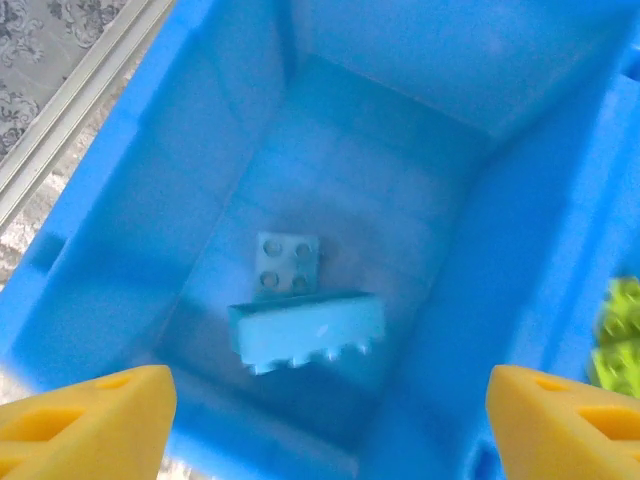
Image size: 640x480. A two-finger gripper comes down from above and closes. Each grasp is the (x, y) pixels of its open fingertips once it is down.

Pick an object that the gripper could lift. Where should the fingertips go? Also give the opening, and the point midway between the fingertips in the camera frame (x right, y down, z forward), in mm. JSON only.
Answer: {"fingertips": [[299, 290], [301, 375]], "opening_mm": 40, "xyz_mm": [-12, 44, 188]}

